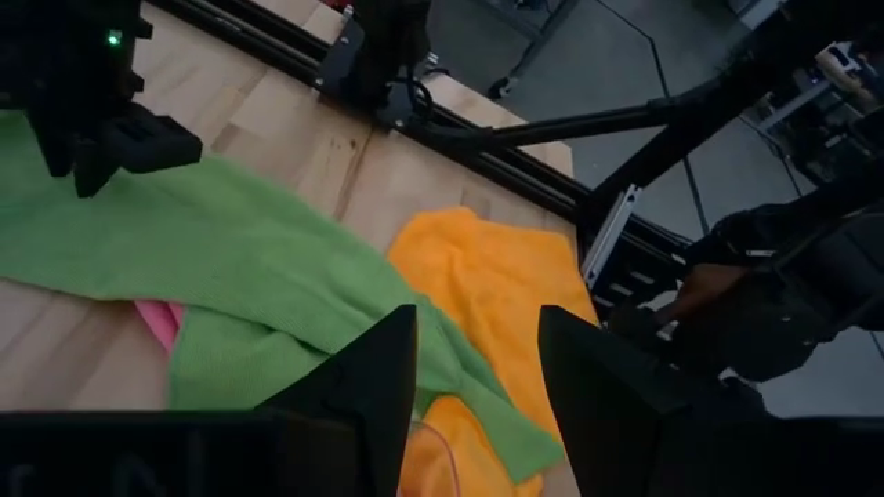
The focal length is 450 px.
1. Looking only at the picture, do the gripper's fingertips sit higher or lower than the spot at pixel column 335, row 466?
Higher
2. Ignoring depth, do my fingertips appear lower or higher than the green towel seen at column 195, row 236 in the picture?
Lower
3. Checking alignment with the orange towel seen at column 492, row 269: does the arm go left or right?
Right
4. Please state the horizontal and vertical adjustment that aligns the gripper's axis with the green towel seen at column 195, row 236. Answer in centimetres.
Left: 22.1 centimetres, then down: 6.0 centimetres
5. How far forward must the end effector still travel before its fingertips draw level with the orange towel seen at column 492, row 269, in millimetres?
400 millimetres
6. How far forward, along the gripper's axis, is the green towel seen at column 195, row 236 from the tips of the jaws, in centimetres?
25.9 centimetres
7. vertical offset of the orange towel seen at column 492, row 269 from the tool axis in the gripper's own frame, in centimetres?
Down: 14.6 centimetres
